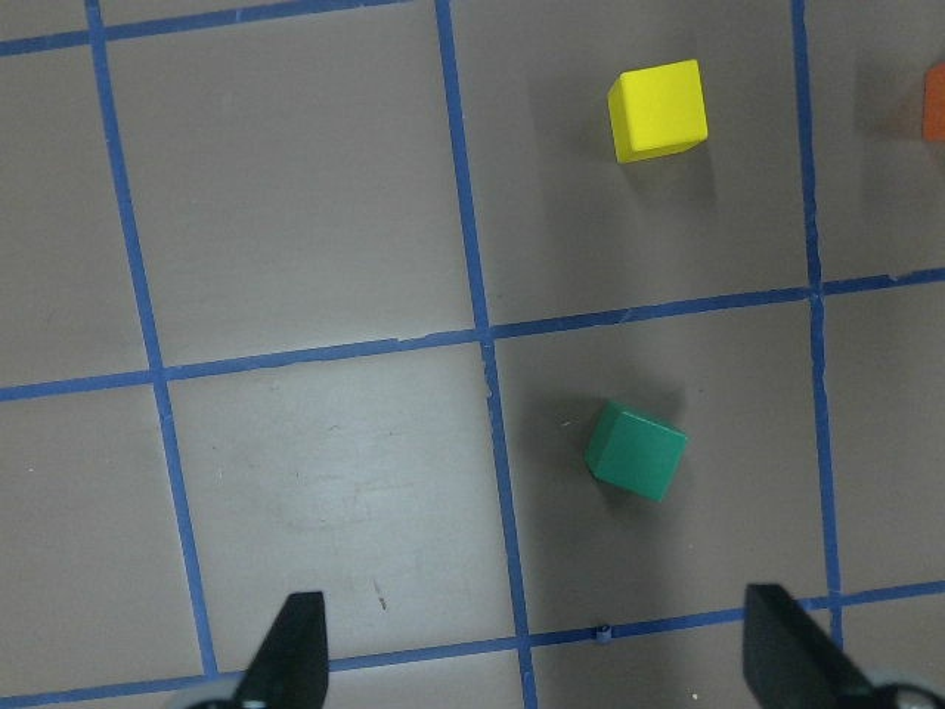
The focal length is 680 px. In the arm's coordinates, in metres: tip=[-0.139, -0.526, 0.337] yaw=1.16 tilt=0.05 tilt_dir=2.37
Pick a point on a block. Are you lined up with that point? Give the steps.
Block: pixel (657, 107)
Where the gripper would land: (489, 403)
Gap right in the picture ~ 0.108 m
Gap up in the picture ~ 0.193 m
Picture right, in the arm's axes = (cos(yaw), sin(yaw)) = (cos(1.16), sin(1.16)) = (0.399, 0.917)
Picture up, in the arm's axes = (-sin(yaw), cos(yaw)) = (-0.917, 0.399)
Move = gap right * picture right + gap up * picture up = 0.108 * (0.399, 0.917) + 0.193 * (-0.917, 0.399) = (-0.134, 0.176) m
Target = tip + move = (-0.139, -0.526) + (-0.134, 0.176) = (-0.273, -0.350) m
Distance to move = sqrt((-0.134)**2 + 0.176**2) = 0.221 m
Lined up (within 0.02 m)? 0.221 >= 0.02, so no
